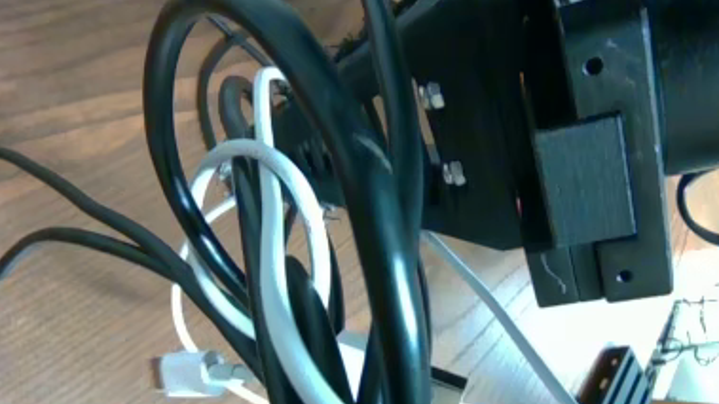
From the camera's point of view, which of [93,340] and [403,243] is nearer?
[403,243]

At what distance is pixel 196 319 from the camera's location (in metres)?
0.34

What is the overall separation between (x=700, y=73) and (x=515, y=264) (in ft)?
1.48

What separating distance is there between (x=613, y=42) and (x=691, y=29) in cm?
3.2

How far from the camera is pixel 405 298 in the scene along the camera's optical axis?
69 mm

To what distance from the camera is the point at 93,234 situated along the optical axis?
1.037 feet

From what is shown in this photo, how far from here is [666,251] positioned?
12.3 centimetres

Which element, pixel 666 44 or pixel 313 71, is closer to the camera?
pixel 313 71

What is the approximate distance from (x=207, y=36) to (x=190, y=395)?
0.23m

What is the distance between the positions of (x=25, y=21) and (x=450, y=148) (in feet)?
0.91

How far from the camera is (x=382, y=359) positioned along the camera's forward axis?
72mm

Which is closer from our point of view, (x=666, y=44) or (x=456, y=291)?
(x=666, y=44)

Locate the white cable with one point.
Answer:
[296, 361]

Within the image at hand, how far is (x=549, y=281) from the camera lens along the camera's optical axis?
135 mm

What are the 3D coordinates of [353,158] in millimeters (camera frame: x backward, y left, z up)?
(-68, 1, 5)

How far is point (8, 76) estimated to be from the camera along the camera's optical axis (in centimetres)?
31.2

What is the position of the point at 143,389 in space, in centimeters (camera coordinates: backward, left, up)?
(-31.2, 11.1, -9.7)

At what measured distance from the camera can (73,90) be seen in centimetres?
33.3
